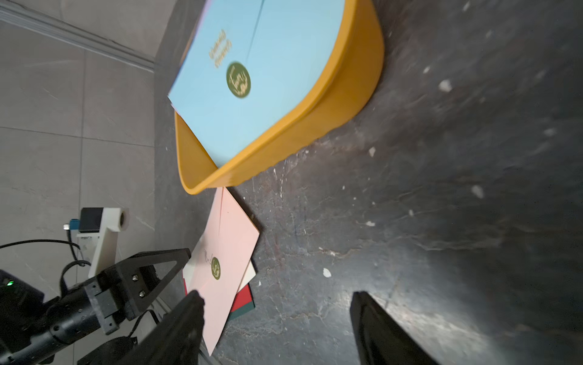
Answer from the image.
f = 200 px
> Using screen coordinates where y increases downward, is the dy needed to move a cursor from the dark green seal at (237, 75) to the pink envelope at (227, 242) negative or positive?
Positive
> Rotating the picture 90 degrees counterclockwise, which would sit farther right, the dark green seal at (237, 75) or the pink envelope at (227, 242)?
The pink envelope
